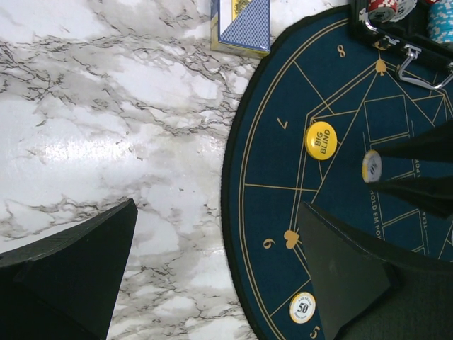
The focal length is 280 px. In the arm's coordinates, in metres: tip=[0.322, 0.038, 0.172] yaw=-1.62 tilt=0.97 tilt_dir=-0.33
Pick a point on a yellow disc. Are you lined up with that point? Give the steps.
Yellow disc: pixel (320, 134)
Where the gripper would land if it went straight down: (164, 196)
Offset right in the image ≈ 0.197 m
Offset up in the image ≈ 0.078 m
Image right, in the arm's axes = (cos(yaw), sin(yaw)) = (cos(-1.62), sin(-1.62)) = (-0.049, -0.999)
Image up, in the arm's axes = (-sin(yaw), cos(yaw)) = (0.999, -0.049)
Move = offset right × image right + offset up × image up = 0.197 × (-0.049, -0.999) + 0.078 × (0.999, -0.049) = (0.068, -0.201) m
Target = tip + move = (0.322, 0.038) + (0.068, -0.201) = (0.390, -0.163) m
Length of the move = √(0.068² + (-0.201)²) = 0.212 m
Lined up (within 0.02 m)? 0.212 ≥ 0.02, so no
